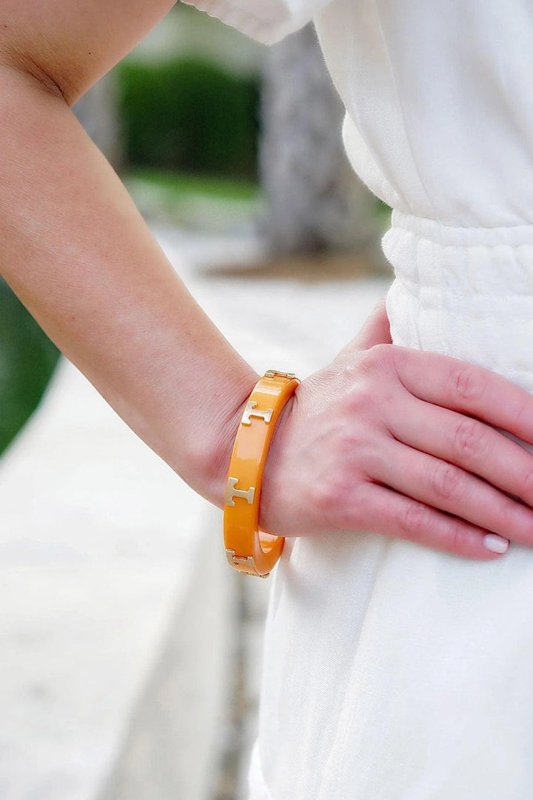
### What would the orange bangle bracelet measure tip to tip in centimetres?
7.4

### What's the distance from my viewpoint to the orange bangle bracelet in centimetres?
50.0

